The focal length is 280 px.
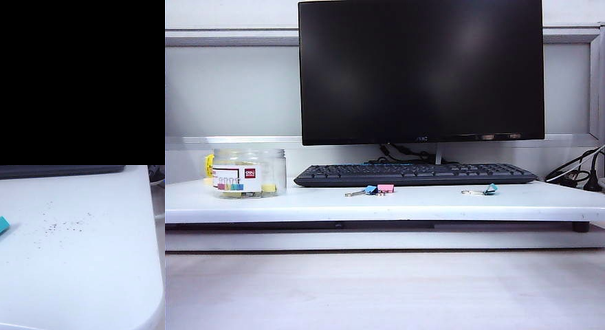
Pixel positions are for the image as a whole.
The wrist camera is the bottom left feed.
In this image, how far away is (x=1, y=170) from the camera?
365mm

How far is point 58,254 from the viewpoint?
0.809 ft

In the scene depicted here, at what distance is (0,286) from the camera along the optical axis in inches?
8.85

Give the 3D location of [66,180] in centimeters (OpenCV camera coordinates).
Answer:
(-2.0, -8.3, 35.6)

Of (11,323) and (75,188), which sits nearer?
(11,323)

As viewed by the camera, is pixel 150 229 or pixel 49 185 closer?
pixel 150 229

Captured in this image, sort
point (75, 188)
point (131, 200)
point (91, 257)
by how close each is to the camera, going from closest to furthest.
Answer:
point (91, 257)
point (131, 200)
point (75, 188)

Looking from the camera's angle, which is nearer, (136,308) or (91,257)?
(136,308)

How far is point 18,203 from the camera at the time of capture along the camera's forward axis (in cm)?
32.4

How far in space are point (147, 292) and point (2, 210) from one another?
0.623 feet

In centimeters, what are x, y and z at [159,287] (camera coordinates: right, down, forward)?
(5.6, 2.9, 20.6)

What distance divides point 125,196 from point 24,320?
0.18 metres

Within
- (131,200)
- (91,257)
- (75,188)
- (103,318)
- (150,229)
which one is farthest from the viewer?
(75,188)

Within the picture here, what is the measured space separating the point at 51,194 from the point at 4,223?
0.257ft

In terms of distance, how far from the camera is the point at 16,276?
231 mm

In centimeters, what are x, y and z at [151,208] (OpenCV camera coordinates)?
(7.0, -3.9, 28.7)

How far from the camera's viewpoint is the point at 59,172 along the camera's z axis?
0.36 metres

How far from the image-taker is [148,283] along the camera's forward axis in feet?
0.69

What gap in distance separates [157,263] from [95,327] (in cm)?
7.6

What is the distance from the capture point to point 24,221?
294 millimetres

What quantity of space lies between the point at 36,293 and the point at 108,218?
0.365ft

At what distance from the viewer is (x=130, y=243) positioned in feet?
0.81

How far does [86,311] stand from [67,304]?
0.051 ft
